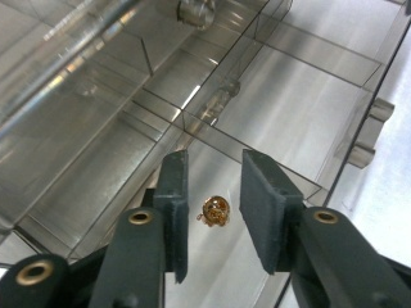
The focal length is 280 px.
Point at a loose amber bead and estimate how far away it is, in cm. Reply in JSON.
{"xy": [216, 210], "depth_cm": 10.5}
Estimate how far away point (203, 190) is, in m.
0.162
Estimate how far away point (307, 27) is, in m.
0.212
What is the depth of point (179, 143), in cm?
16.7
